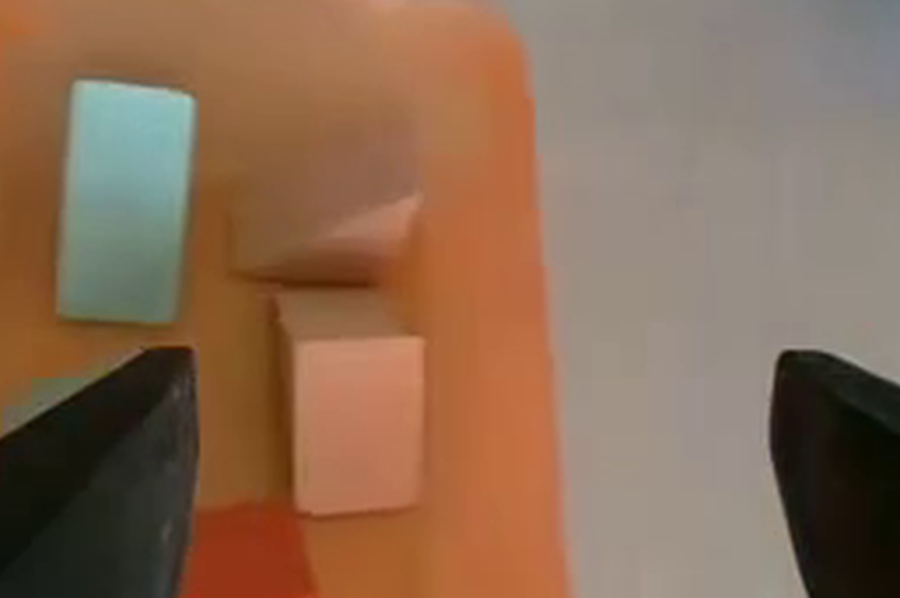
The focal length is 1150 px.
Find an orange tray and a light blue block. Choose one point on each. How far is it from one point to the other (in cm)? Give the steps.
Orange tray: pixel (302, 64), depth ≈ 27.6 cm
Light blue block: pixel (131, 141), depth ≈ 27.2 cm
Gap in the image plane ≈ 4.5 cm
Depth gap = 27.6 - 27.2 = 0.4 cm
Distance = √(gap in the image plane² + depth gap²) = √(4.5² + 0.4²) = 4.5 cm
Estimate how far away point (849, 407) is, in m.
0.091
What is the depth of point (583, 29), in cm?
36.8
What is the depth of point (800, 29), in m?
0.383
